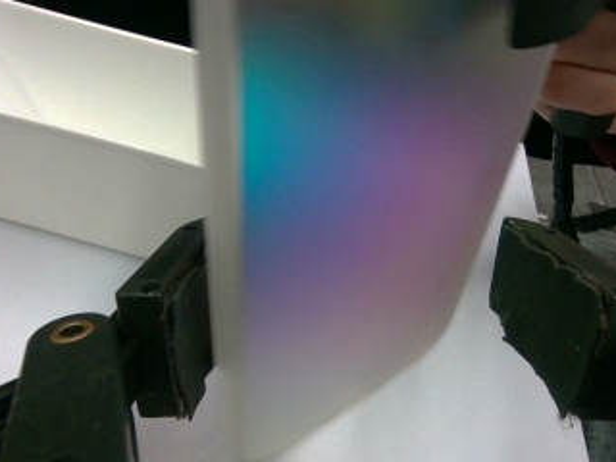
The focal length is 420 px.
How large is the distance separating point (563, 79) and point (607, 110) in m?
0.02

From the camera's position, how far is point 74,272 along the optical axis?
0.25m

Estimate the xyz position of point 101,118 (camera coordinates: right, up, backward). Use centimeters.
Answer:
(-14.4, 7.8, -29.6)

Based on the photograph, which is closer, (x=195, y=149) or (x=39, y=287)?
(x=39, y=287)

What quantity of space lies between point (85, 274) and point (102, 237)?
0.93 inches

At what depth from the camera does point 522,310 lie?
0.305ft

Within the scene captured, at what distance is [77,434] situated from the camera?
4.8 centimetres

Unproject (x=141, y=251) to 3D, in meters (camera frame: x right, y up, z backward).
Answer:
(-0.098, -0.012, -0.250)

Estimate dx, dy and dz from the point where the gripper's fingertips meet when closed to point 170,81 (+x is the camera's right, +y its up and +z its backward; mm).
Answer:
(-100, 101, -151)

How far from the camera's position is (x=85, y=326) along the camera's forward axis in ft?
0.22

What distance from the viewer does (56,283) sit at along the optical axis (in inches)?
9.58

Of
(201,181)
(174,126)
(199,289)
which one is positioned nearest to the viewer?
(199,289)

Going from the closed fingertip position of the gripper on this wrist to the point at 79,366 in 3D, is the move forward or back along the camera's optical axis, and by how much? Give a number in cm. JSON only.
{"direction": "back", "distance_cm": 5.4}

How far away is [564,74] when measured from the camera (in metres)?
0.16

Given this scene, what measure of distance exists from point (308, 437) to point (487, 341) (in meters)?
0.13

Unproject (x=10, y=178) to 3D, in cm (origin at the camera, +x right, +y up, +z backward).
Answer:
(-15.6, 2.8, -22.4)

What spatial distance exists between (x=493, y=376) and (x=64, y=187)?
10.23 inches

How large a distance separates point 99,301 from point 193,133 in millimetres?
123

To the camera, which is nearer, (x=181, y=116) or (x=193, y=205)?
(x=193, y=205)

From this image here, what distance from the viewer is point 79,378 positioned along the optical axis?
0.06 m

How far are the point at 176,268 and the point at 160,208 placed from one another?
150 mm

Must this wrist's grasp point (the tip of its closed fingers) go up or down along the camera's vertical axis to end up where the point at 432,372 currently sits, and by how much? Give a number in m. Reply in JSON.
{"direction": "down", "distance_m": 0.074}

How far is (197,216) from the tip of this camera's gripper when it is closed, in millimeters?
122

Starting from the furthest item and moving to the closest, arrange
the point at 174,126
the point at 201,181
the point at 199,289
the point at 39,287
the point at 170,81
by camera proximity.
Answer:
1. the point at 174,126
2. the point at 170,81
3. the point at 39,287
4. the point at 201,181
5. the point at 199,289

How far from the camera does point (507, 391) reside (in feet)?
0.78

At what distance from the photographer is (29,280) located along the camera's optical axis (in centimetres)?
24.2

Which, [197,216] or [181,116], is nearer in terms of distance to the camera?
[197,216]
